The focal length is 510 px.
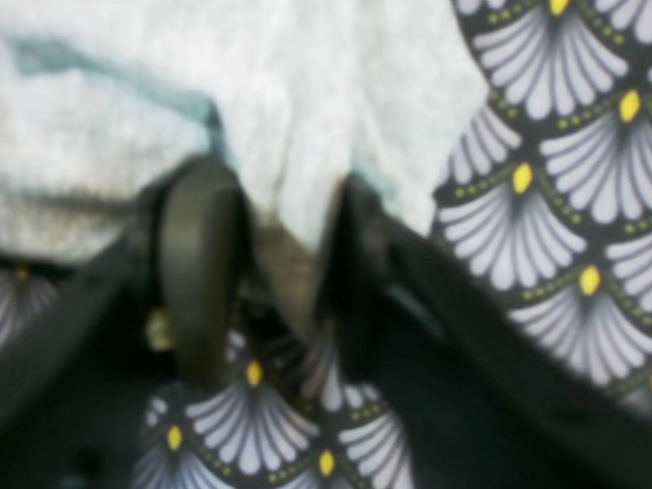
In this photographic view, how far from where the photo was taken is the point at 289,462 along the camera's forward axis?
0.135 meters

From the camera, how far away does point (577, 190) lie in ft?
0.418

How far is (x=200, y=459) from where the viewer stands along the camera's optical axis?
0.134m

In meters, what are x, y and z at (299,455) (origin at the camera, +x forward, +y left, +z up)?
(0.135, 0.007, -0.057)

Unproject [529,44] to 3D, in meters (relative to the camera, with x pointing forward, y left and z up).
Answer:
(0.123, -0.047, 0.047)

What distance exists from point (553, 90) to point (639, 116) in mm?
21

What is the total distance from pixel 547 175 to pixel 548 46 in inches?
1.18

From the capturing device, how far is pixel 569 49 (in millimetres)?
124

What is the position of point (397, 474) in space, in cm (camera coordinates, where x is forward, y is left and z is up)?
(13.7, -1.9, -6.1)

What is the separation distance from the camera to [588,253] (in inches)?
5.12

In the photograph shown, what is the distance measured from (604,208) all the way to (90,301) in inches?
4.62

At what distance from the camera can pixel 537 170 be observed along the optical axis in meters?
0.127

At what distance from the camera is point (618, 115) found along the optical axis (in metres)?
0.126

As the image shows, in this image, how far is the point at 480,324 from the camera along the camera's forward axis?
2.95 inches

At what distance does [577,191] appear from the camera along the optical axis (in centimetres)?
12.8
